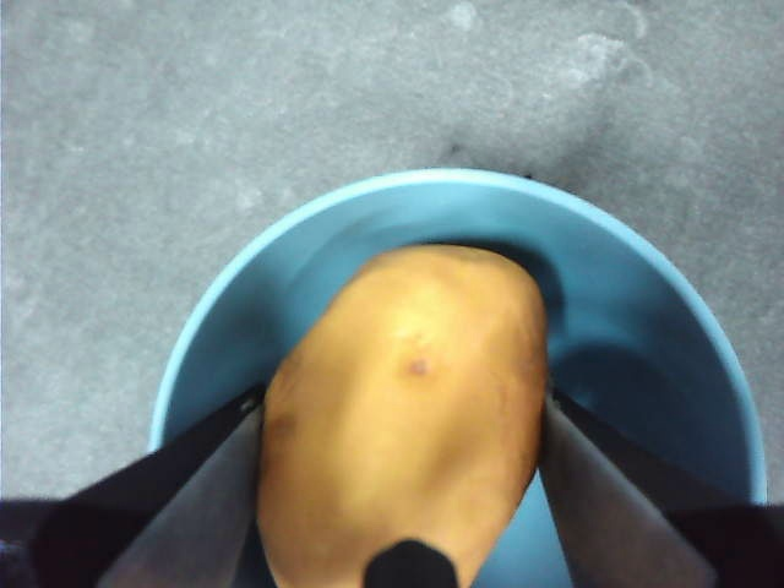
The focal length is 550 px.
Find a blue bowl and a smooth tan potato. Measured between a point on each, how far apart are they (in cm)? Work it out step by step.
Blue bowl: pixel (641, 352), depth ≈ 13.1 cm
Smooth tan potato: pixel (404, 413), depth ≈ 9.8 cm
Difference in the image plane ≈ 5.6 cm
Depth difference = 13.1 - 9.8 = 3.3 cm
Total distance = √(difference in the image plane² + depth difference²) = √(5.6² + 3.3²) = 6.5 cm
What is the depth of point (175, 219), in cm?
17.9
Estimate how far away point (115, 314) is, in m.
0.178
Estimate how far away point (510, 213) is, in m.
0.122
